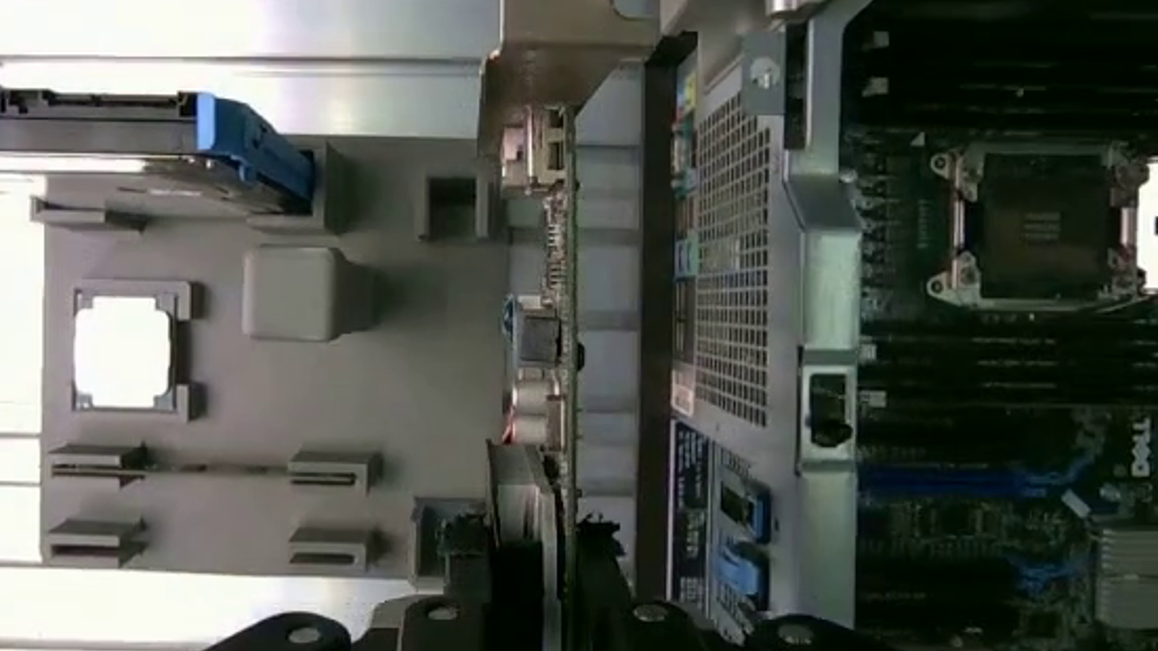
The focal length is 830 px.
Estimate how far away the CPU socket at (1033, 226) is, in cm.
36.3
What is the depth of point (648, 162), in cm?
37.5
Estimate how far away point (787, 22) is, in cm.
24.0
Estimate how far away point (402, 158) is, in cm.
38.9
